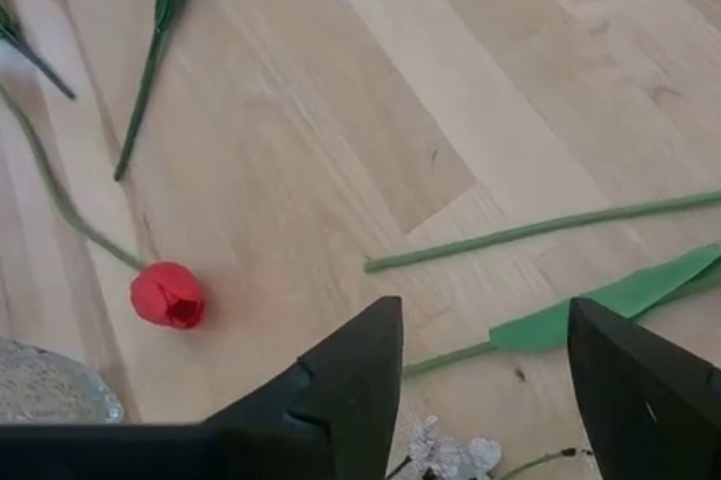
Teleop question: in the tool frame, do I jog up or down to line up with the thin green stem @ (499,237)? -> down
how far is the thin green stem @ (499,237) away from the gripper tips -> approximately 0.158 metres
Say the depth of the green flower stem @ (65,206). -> approximately 0.364 metres
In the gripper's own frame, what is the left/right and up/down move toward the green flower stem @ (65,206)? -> 0.273 metres to the left and 0.060 metres down
